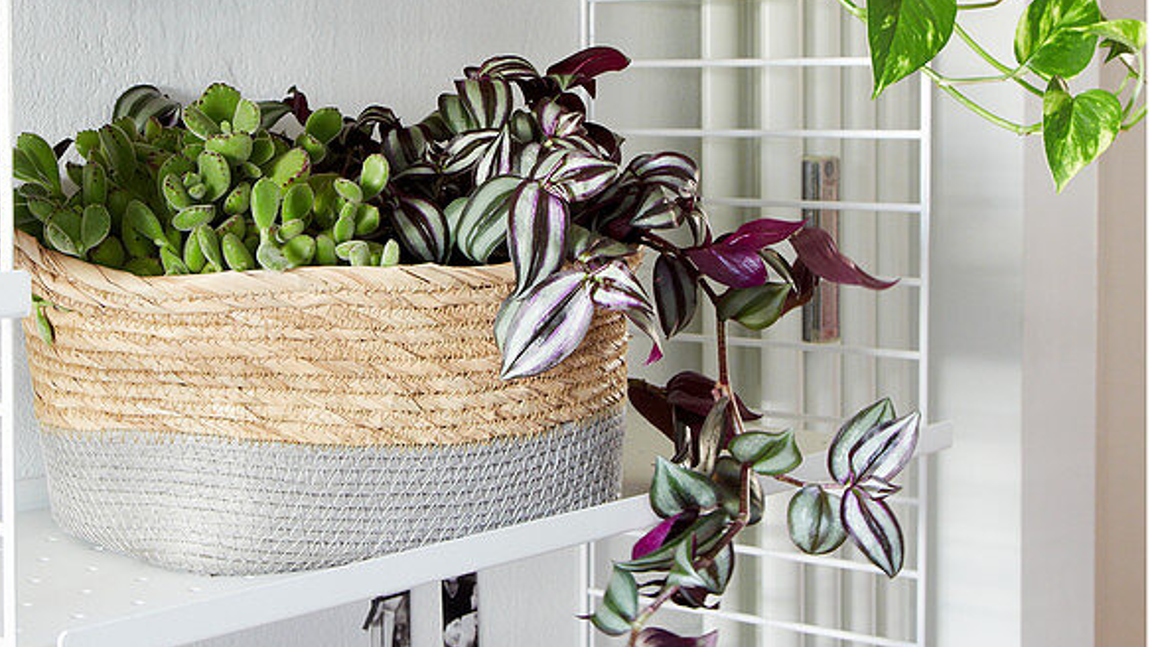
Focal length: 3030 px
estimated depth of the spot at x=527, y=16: 2.09 meters
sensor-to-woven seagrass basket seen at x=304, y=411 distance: 1.53 meters
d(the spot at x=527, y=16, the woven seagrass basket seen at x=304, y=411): 0.62 meters
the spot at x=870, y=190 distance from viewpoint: 2.28 meters
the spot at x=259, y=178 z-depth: 1.56 meters
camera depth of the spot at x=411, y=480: 1.57 meters
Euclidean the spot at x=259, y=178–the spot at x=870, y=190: 0.84 meters
